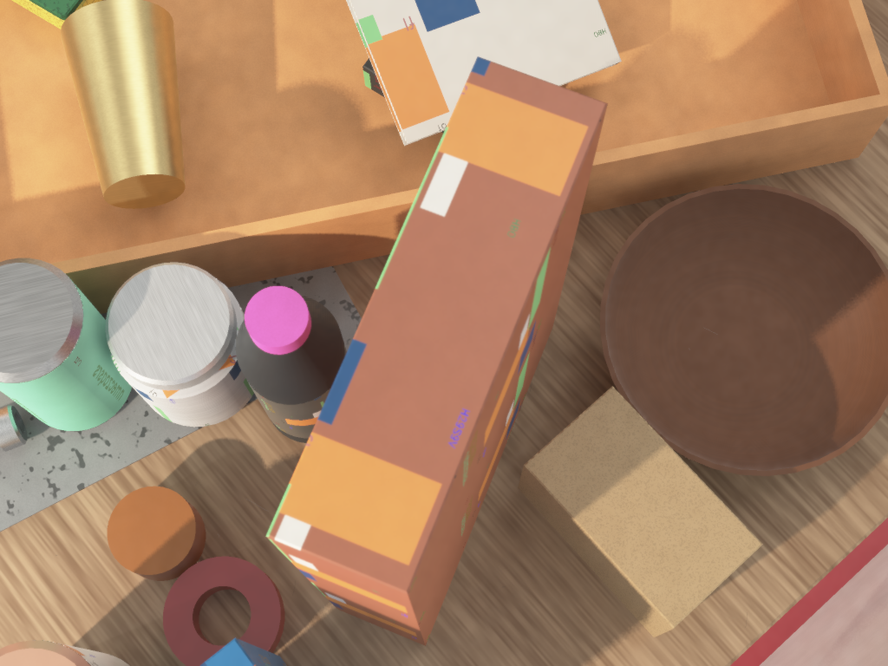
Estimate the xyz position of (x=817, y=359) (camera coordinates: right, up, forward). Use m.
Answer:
(0.218, -0.015, 0.791)

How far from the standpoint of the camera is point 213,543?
76.9 cm

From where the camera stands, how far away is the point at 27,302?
2.231 feet

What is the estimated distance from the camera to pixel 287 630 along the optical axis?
755mm

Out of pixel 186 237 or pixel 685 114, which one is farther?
pixel 685 114

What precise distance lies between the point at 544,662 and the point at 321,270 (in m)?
0.26

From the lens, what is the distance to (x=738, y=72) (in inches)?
33.23

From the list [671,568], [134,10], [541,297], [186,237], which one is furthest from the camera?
[134,10]

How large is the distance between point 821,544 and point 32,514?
44.9 centimetres

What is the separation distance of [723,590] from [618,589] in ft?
0.22

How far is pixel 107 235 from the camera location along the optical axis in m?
0.82

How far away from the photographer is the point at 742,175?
2.680 ft

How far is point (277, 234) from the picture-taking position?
2.448 ft

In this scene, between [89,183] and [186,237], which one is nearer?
[186,237]

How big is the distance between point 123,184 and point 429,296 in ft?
1.11

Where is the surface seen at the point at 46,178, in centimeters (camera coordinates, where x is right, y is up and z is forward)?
(-24.3, 9.5, 82.7)

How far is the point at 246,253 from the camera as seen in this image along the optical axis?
30.07 inches
